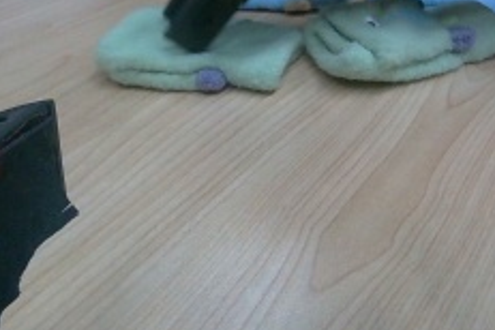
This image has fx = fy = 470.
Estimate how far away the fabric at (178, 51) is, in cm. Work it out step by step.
Physical size ≈ 10.7 cm
Opposite edges: (100, 42), (287, 64)
Size in pixels = √((287 - 100)² + (64 - 42)²) = 188 px
Distance = focal length · physical size / size in pixels = 470 · 10.7 / 188 = 26.8 cm
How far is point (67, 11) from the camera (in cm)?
38.1
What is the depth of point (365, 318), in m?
0.141
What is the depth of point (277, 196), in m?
0.187
